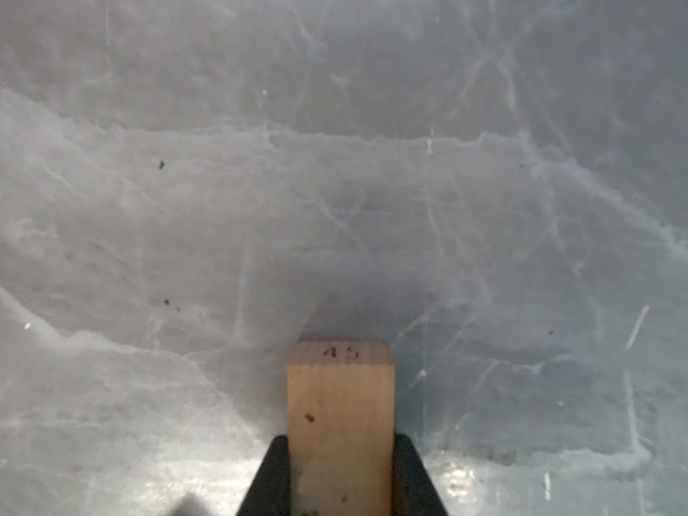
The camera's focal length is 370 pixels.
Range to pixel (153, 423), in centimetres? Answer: 10.3 centimetres from the camera.
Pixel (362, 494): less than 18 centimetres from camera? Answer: Yes
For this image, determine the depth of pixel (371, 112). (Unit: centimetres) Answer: It's roughly 9.2 centimetres from the lens.
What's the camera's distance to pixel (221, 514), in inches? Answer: It's about 4.2 inches away.
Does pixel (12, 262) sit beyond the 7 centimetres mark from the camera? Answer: Yes
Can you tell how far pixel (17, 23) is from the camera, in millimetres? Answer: 89 millimetres, roughly.
